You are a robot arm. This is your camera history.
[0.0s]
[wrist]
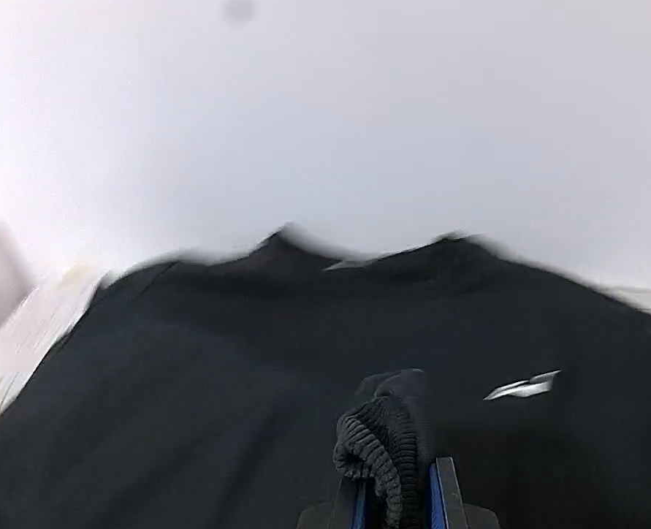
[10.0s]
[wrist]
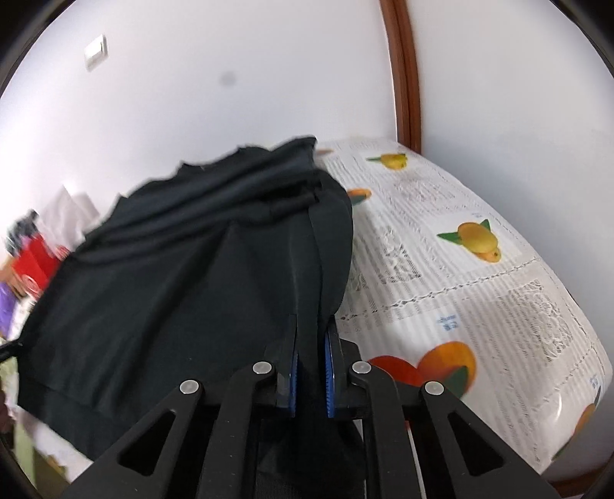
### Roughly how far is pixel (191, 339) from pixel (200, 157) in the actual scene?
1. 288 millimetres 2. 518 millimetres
2

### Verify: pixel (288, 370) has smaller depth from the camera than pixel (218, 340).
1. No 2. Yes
2

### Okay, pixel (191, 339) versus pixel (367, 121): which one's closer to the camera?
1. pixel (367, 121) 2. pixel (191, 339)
2

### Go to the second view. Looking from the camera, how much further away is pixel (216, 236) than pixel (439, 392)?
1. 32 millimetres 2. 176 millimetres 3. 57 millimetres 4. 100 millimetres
2

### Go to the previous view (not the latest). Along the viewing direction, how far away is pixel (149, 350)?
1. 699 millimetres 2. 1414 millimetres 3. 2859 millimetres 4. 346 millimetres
4

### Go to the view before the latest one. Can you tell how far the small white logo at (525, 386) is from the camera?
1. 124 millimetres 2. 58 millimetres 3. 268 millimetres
3

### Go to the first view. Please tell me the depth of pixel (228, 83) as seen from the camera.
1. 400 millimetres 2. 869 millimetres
1

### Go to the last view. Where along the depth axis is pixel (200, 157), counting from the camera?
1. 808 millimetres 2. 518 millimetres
2

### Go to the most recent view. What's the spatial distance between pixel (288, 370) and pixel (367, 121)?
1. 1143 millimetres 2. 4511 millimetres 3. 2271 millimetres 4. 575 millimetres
4

